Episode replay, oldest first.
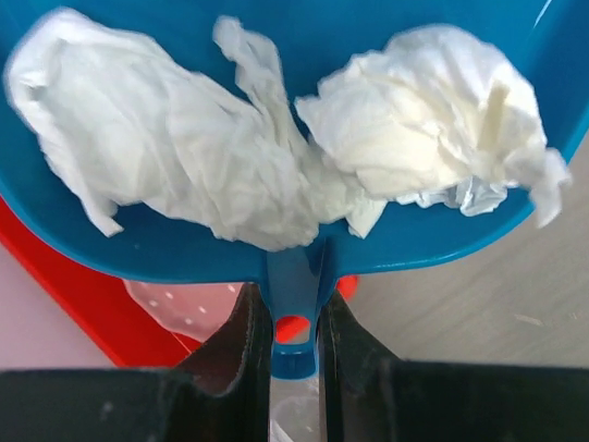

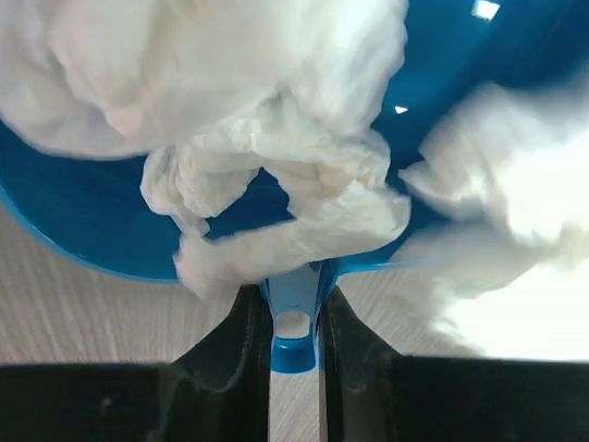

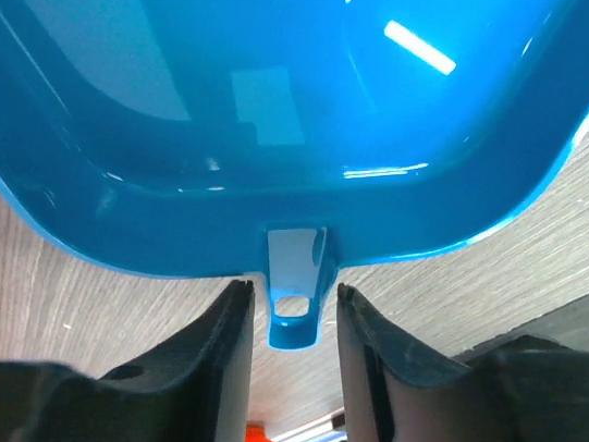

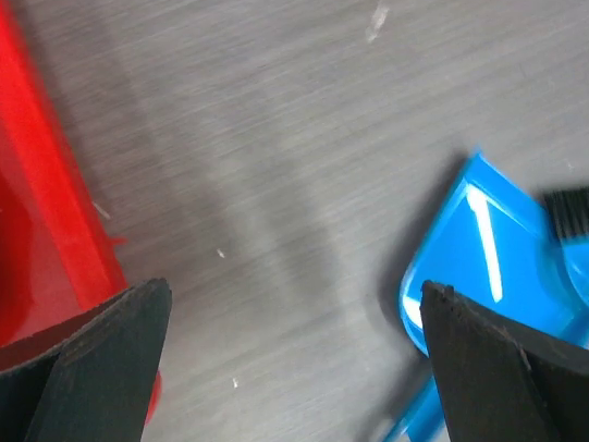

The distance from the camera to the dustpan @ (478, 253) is 25.3 centimeters.
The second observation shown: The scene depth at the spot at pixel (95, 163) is 10.8 centimeters.
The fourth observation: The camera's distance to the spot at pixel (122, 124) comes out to 23.6 centimeters.
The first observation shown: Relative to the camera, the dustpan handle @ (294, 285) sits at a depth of 12.2 centimeters.
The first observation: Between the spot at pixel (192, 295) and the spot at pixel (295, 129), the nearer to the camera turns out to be the spot at pixel (295, 129).
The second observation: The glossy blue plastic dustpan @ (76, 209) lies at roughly 10.3 centimeters from the camera.
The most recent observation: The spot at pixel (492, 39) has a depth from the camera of 26.0 centimeters.
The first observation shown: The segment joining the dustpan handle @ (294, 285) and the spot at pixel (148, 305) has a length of 42.0 centimeters.
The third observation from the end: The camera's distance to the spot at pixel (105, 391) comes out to 3.2 centimeters.
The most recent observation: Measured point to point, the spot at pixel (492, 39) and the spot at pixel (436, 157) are 8.2 centimeters apart.
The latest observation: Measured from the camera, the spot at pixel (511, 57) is 26.1 centimeters away.
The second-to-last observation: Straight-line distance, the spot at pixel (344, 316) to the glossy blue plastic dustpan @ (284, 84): 6.4 centimeters.
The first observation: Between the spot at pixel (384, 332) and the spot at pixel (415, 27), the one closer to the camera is the spot at pixel (415, 27).
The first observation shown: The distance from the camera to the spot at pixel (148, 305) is 49.8 centimeters.
